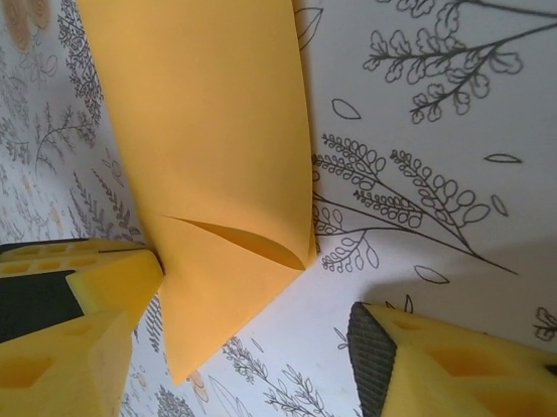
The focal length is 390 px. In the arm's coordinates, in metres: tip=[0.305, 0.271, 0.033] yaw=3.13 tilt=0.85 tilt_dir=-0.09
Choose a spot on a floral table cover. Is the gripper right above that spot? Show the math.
Floral table cover: at (428, 29)
Where the gripper would land: (301, 285)
Gap right in the picture ≈ 0.024 m
Gap up in the picture ≈ 0.065 m
Picture right, in the arm's axes = (cos(yaw), sin(yaw)) = (cos(3.13), sin(3.13)) = (-1.000, 0.012)
Picture up, in the arm's axes = (-sin(yaw), cos(yaw)) = (-0.012, -1.000)
Move = gap right * picture right + gap up * picture up = 0.024 * (-1.000, 0.012) + 0.065 * (-0.012, -1.000) = (-0.025, -0.065) m
Target = tip + move = (0.305, 0.271) + (-0.025, -0.065) = (0.280, 0.206) m
Length of the move = sqrt((-0.025)^2 + (-0.065)^2) = 0.070 m
Lined up (within 0.02 m)? 0.070 >= 0.02, so no
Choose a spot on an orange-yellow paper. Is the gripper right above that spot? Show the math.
Orange-yellow paper: at (188, 21)
Where the gripper would land: (301, 285)
Gap right in the picture ≈ -0.036 m
Gap up in the picture ≈ 0.067 m
Picture right, in the arm's axes = (cos(yaw), sin(yaw)) = (cos(3.13), sin(3.13)) = (-1.000, 0.012)
Picture up, in the arm's axes = (-sin(yaw), cos(yaw)) = (-0.012, -1.000)
Move = gap right * picture right + gap up * picture up = -0.036 * (-1.000, 0.012) + 0.067 * (-0.012, -1.000) = (0.035, -0.067) m
Target = tip + move = (0.305, 0.271) + (0.035, -0.067) = (0.340, 0.204) m
Length of the move = sqrt(0.035^2 + (-0.067)^2) = 0.076 m
Lined up (within 0.02 m)? 0.076 >= 0.02, so no
